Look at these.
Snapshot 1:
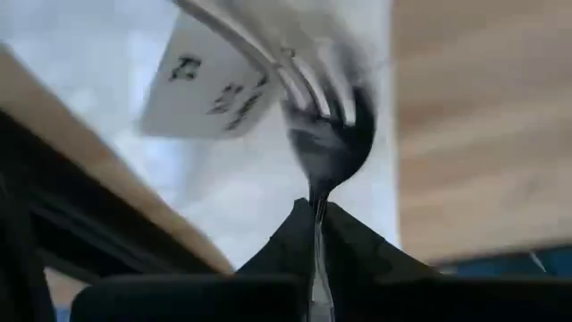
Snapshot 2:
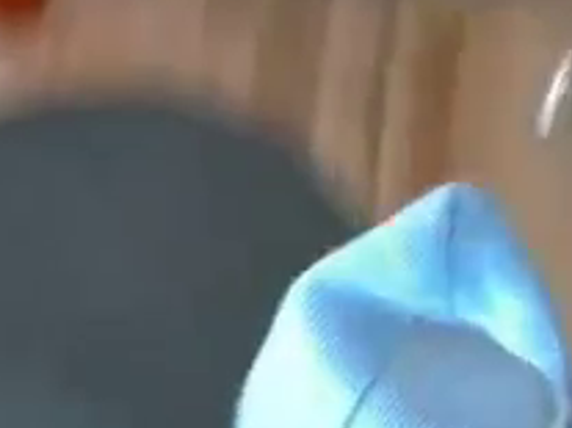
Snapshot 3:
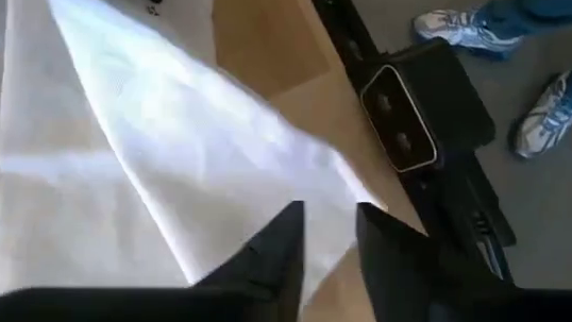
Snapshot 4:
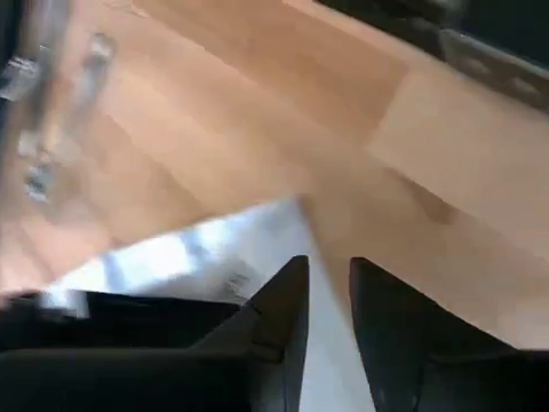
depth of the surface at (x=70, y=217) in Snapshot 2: 58.4 cm
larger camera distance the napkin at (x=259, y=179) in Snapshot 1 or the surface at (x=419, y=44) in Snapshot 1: The napkin at (x=259, y=179) in Snapshot 1
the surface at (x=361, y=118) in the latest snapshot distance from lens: 18.5 cm
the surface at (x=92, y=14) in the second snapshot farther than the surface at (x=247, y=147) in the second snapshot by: 9.2 cm
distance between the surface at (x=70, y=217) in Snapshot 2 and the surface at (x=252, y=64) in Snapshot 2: 15.4 cm
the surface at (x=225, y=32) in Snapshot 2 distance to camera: 64.2 cm
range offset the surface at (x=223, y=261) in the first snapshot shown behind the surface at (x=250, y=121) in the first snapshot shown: 10.6 cm
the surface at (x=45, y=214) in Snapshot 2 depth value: 58.8 cm
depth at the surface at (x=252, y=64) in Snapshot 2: 62.2 cm
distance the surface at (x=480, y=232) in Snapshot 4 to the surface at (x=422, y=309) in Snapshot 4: 10.5 cm
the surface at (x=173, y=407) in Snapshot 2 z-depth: 49.8 cm
